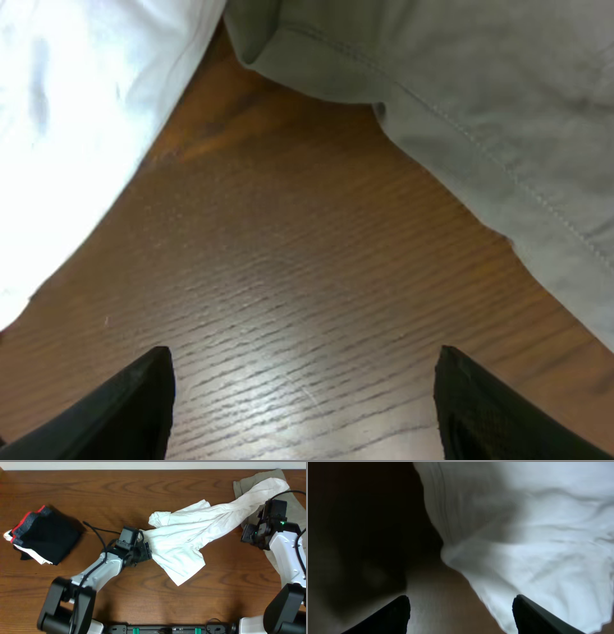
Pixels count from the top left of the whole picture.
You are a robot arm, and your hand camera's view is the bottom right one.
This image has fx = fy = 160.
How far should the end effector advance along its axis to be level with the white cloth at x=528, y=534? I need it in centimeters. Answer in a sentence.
The forward distance from the fingertips along the gripper's pointing direction to the white cloth at x=528, y=534 is 6.3 cm.

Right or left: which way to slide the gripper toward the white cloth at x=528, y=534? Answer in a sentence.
The side of the gripper that the white cloth at x=528, y=534 is on is the right.

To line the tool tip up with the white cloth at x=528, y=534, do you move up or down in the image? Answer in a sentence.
The gripper, to aim squarely at the white cloth at x=528, y=534, must move in the image up.

